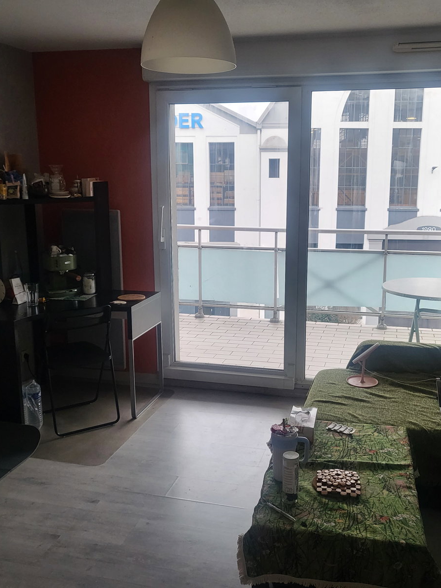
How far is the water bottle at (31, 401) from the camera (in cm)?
369.2
